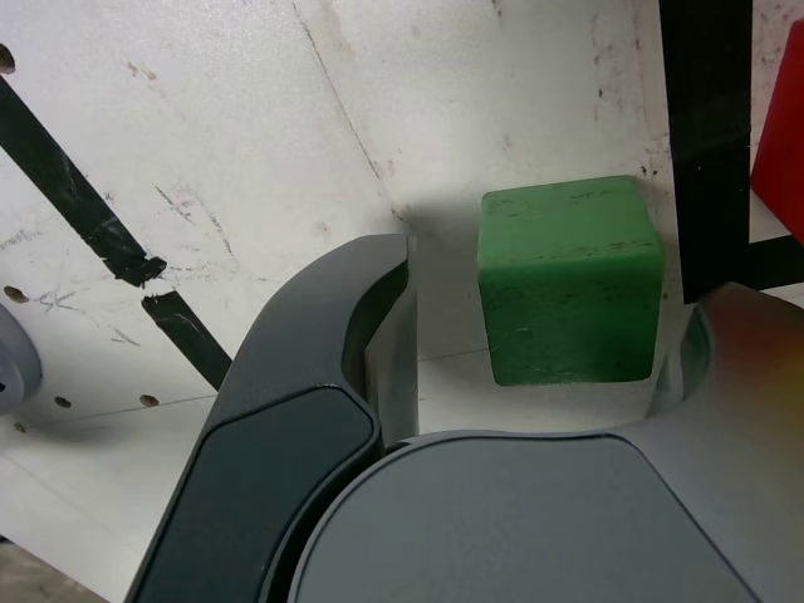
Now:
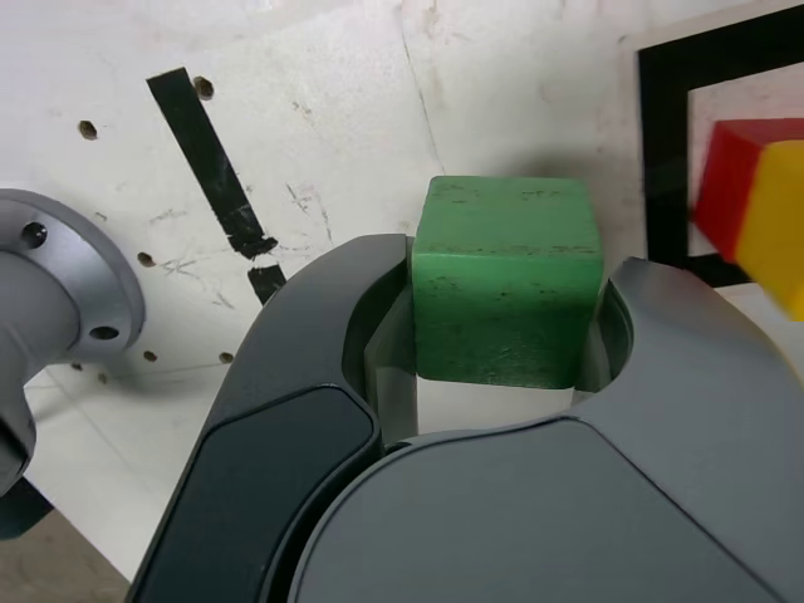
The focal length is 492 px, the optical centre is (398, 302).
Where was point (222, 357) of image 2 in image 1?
[145, 399]
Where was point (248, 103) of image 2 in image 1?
[66, 73]
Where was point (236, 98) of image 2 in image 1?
[47, 64]
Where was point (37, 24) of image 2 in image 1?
out of view
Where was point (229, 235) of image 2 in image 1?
[103, 258]
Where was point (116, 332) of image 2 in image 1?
[4, 383]
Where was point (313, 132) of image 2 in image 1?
[168, 107]
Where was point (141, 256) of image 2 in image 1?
[9, 291]
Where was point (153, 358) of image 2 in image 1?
[67, 404]
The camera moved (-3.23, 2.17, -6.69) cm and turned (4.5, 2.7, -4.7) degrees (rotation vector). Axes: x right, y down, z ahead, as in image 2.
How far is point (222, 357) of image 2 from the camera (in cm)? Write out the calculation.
Match in image 1: (145, 399)
Lens distortion: small
Without the rotation = (145, 399) rotated by (-4.5, -2.7, 4.7) degrees = (101, 420)
Disparity in x = 101 - 222 = -121 px
Pixels from centre = 101 - 398 = -297 px
Depth = (focal length * move right - pixels from centre * move ahead) / disparity = (492 * (-3.23) - (-297) * (-6.69)) / (-121) = (-1589.16 - 1986.93) / (-121) = -3576.09 / (-121) = 29.6 cm
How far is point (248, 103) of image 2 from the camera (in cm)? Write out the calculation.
Match in image 1: (66, 73)
Lens distortion: small
Without the rotation = (66, 73) rotated by (-4.5, -2.7, 4.7) degrees = (62, 85)
Disparity in x = 62 - 248 = -186 px
Pixels from centre = 62 - 398 = -336 px
Depth = (focal length * move right - pixels from centre * move ahead) / disparity = (492 * (-3.23) - (-336) * (-6.69)) / (-186) = (-1589.16 - 2247.84) / (-186) = -3837 / (-186) = 20.6 cm
